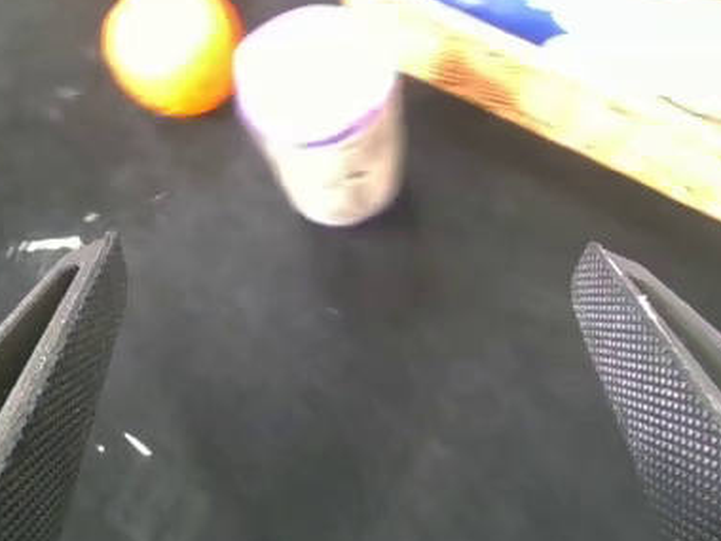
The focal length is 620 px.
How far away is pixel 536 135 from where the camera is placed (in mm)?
355

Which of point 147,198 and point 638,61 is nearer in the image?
point 638,61

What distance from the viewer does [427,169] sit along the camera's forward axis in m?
0.358

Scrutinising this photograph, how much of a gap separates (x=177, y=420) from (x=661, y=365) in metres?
0.292

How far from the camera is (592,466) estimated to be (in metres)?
0.312

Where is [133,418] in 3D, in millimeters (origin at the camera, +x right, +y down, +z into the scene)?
(-132, 86, 344)

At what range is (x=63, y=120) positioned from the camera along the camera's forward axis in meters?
0.395

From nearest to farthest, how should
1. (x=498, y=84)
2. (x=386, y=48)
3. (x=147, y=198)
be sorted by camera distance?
1. (x=386, y=48)
2. (x=498, y=84)
3. (x=147, y=198)

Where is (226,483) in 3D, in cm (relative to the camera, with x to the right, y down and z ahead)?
(-7.4, 11.7, 33.0)

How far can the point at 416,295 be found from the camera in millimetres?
342

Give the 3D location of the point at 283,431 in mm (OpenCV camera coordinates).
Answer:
(-43, 89, 333)

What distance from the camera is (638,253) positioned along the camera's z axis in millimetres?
335

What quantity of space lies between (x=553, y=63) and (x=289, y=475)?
24.3cm

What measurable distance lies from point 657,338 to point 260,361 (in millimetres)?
264

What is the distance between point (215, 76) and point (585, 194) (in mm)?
213

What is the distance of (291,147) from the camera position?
0.836 ft

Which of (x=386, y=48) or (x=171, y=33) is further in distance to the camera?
(x=171, y=33)

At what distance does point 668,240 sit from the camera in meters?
0.334

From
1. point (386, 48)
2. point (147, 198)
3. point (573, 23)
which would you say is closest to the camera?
point (386, 48)

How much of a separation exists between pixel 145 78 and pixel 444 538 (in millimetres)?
290

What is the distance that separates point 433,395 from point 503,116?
161 mm

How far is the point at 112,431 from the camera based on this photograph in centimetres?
34.4

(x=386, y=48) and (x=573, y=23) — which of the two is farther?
(x=573, y=23)
